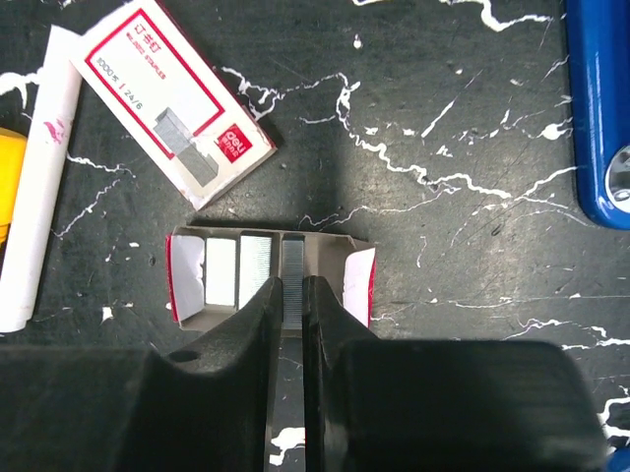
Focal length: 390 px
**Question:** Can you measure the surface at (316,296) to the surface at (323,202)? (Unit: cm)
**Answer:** 5.1 cm.

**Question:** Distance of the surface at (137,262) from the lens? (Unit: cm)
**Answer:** 16.2 cm.

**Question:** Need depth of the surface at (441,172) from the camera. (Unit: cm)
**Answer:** 15.2 cm.

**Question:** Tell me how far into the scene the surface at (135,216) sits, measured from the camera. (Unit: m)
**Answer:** 0.158 m.

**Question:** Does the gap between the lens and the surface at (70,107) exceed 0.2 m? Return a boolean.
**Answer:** False

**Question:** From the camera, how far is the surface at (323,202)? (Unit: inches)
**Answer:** 6.1 in.

